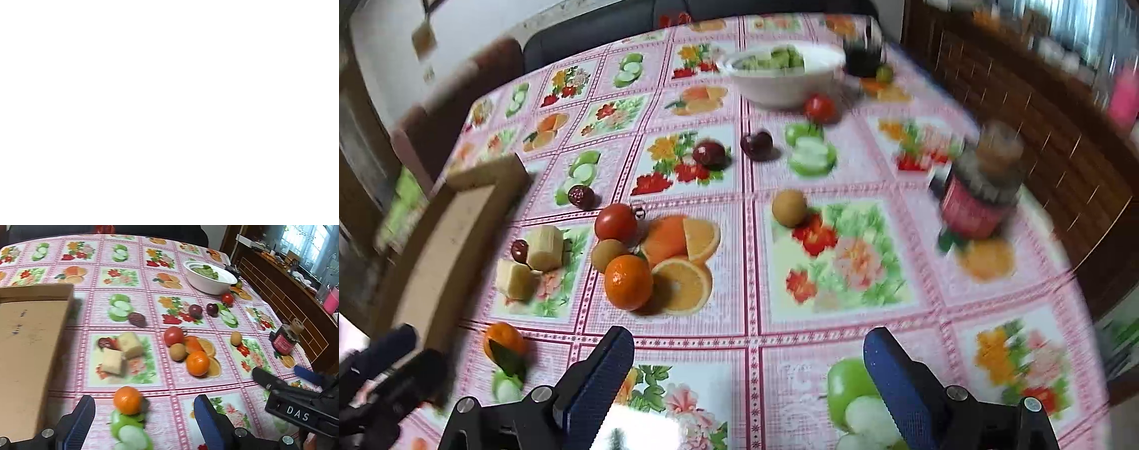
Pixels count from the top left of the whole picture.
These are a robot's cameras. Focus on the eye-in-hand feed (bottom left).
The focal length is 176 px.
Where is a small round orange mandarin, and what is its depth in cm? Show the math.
Pixel: (127, 400)
Endpoints: (113, 397), (141, 402)
Size in the image = sqrt((141 - 113)^2 + (402 - 397)^2) = 28 px
Physical size ≈ 3.0 cm
Distance from the camera = focal length * physical size / size in the image = 176 * 3.0 / 28 = 18.9 cm
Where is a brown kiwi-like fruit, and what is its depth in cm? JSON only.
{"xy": [178, 351], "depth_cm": 25.4}
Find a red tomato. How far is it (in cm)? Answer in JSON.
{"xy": [173, 335], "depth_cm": 26.8}
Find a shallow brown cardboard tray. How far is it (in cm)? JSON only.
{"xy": [2, 350], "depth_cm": 21.5}
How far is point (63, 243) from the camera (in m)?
0.420
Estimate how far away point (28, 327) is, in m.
0.255
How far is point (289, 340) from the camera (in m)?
0.288
